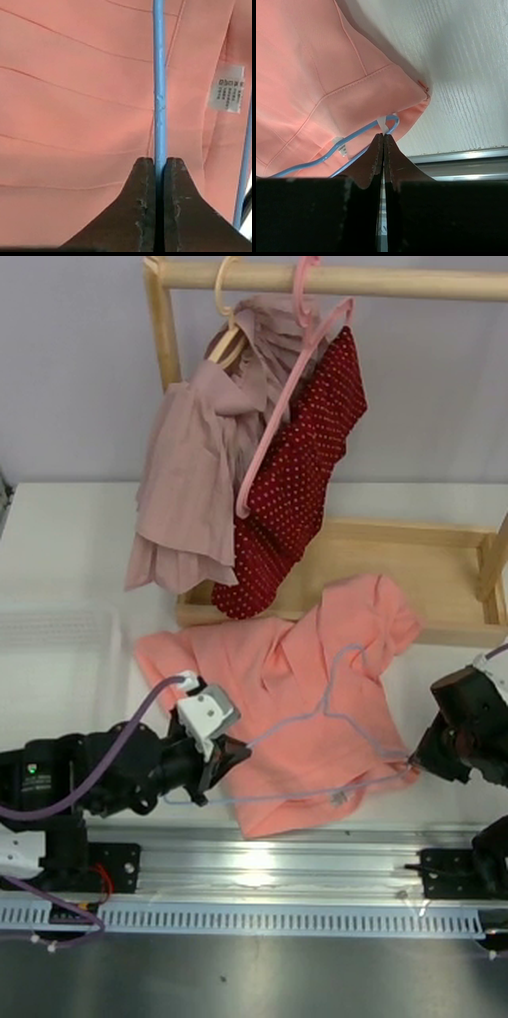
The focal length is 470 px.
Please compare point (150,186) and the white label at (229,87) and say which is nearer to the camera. point (150,186)
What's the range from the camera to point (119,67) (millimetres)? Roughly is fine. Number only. 368
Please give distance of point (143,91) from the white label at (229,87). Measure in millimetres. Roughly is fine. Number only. 71
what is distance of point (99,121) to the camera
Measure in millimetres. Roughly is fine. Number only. 355
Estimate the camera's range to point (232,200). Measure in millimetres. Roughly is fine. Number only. 349
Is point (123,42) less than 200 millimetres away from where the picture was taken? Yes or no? no
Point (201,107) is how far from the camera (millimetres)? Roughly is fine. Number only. 365
